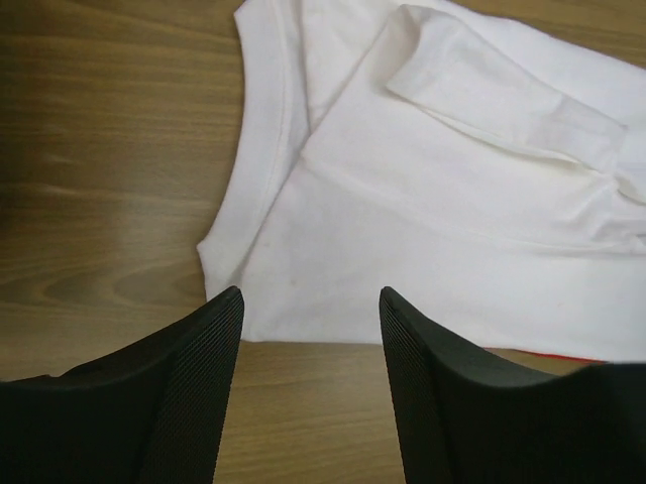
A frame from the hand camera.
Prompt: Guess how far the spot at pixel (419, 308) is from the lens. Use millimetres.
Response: 280 mm

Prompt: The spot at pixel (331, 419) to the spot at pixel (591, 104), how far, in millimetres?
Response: 316 mm

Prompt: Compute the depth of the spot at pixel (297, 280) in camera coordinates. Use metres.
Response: 0.259 m

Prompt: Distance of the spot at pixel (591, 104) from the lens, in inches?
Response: 12.3 in

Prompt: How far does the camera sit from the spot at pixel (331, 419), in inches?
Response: 10.6 in

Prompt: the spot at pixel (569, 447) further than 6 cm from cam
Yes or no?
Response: No

